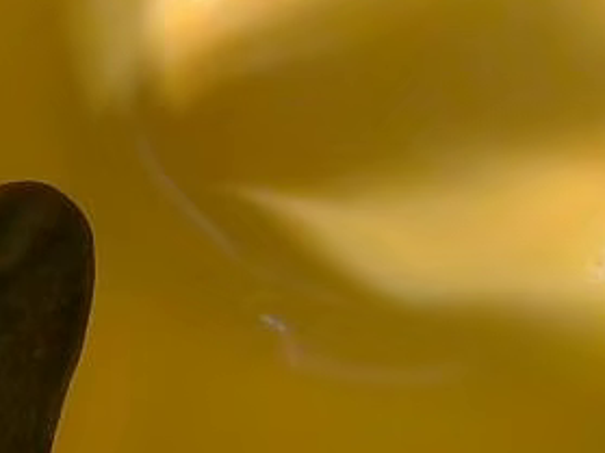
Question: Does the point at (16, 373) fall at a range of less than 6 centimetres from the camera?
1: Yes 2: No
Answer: 2

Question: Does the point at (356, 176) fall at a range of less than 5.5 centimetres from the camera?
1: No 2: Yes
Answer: 1

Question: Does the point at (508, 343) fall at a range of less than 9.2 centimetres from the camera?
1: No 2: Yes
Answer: 1

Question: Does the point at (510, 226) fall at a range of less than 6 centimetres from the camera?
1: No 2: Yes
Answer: 1

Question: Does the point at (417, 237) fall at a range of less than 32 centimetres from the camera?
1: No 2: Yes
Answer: 2

